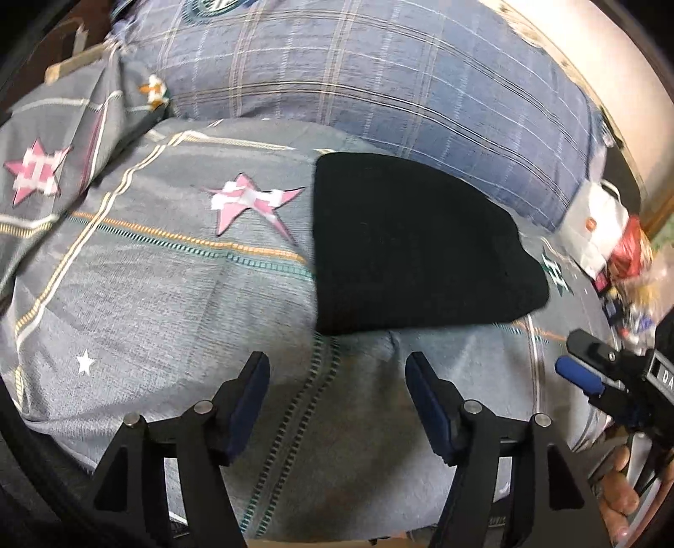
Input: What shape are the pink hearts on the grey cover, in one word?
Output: Stars
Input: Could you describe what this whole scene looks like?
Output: A folded dark cloth item lies on a grey bed cover decorated with stars and stitched lines, with blue plaid fabric behind it. Two dark gripper fingers reach in from the bottom, and part of a hand shows at the lower right. Some bags and other small items are cluttered along the right side.
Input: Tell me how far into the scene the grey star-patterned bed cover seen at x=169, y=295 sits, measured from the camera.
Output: 5.7 inches
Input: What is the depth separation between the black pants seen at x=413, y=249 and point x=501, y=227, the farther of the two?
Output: 1.5 inches
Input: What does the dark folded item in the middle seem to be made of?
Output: Soft fabric
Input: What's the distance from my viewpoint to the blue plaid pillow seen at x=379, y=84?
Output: 13.2 inches
